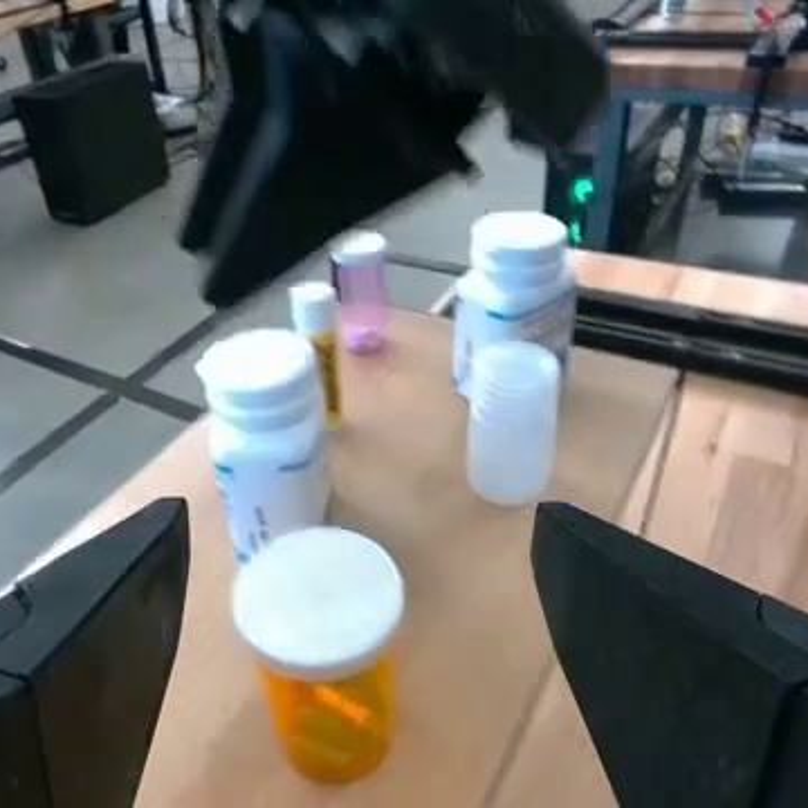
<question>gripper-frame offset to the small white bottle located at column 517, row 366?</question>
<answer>6.7 centimetres to the right, then 2.3 centimetres down, then 16.7 centimetres forward</answer>
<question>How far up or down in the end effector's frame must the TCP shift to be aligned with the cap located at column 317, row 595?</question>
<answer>5.6 centimetres down</answer>
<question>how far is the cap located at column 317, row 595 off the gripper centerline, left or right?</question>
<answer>0.8 centimetres to the left</answer>
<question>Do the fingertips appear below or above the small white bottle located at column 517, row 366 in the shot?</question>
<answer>below</answer>
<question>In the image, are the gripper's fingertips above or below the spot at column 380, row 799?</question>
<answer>above</answer>
